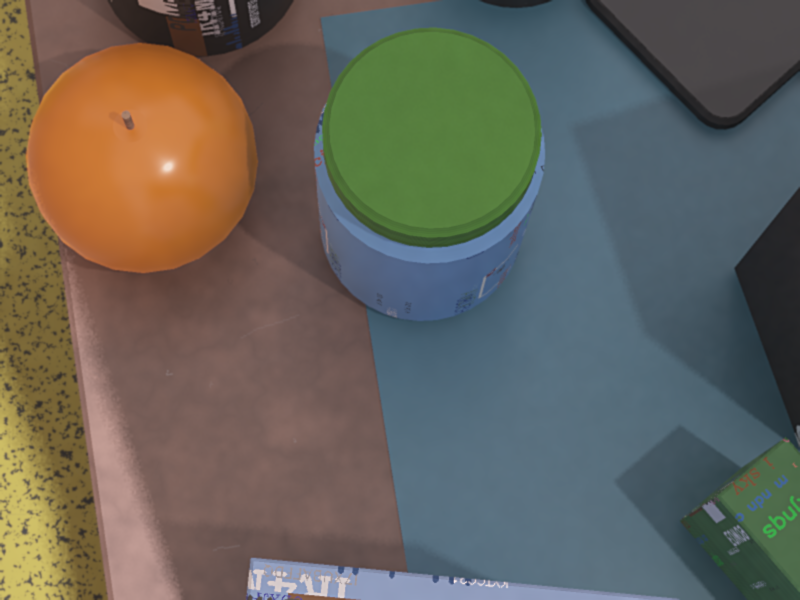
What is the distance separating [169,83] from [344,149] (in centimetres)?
7.4

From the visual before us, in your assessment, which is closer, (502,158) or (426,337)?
(502,158)

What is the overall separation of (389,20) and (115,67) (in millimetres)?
107

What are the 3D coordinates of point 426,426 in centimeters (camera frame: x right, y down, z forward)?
(0.8, 4.0, 58.9)

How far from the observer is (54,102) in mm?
554

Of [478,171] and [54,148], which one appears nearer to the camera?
[478,171]

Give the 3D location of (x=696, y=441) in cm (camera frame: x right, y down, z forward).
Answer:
(9.3, 4.4, 59.0)

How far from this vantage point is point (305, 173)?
0.61 metres

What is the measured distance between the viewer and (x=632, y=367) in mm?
594

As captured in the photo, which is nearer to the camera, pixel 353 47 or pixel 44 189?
pixel 44 189

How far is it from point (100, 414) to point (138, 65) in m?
0.11

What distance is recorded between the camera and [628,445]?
58.9 cm

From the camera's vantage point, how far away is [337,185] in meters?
0.50

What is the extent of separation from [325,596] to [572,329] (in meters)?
0.19

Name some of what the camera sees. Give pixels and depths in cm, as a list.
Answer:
- jar (427, 172): 50.2 cm

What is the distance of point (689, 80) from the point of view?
607mm

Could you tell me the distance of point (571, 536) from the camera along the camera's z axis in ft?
1.91

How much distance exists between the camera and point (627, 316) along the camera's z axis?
59.8cm
